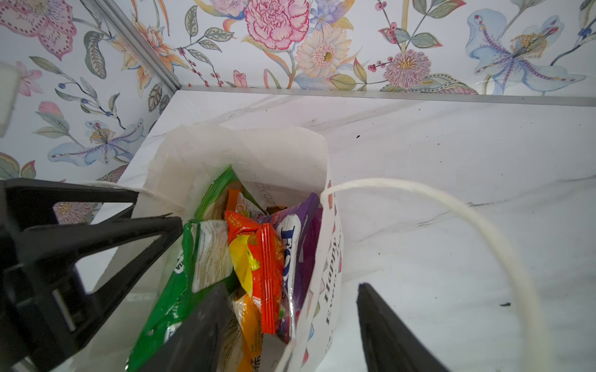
The distance from the camera to point (x=390, y=108) is 46 cm.
The range from the camera to point (x=256, y=100) is 58 cm.
Of the two, point (x=80, y=59) and point (x=474, y=143), the one nearest the camera is point (x=474, y=143).
